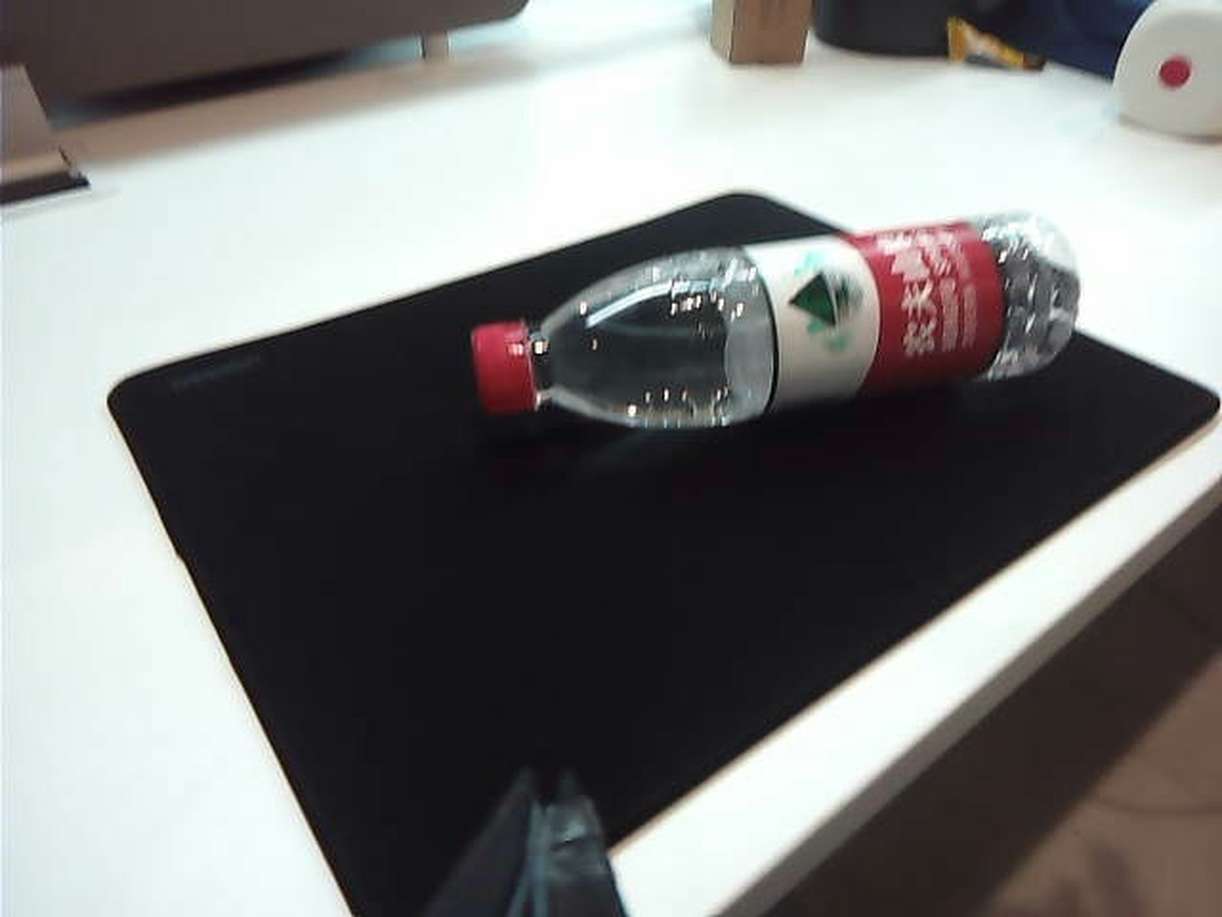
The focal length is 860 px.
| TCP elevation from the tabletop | 4.4 inches. |
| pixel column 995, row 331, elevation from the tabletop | 1.5 inches. |
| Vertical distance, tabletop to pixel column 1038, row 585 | 0.0 inches. |
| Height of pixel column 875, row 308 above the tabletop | 2.2 inches. |
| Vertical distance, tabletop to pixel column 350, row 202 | 0.0 inches. |
